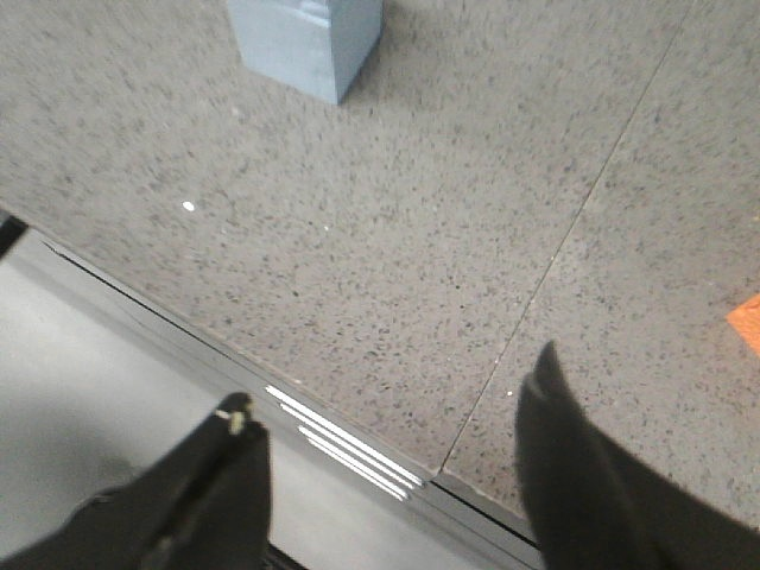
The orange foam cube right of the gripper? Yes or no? yes
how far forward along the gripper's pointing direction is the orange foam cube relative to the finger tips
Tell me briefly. 15.4 centimeters in the pointing direction.
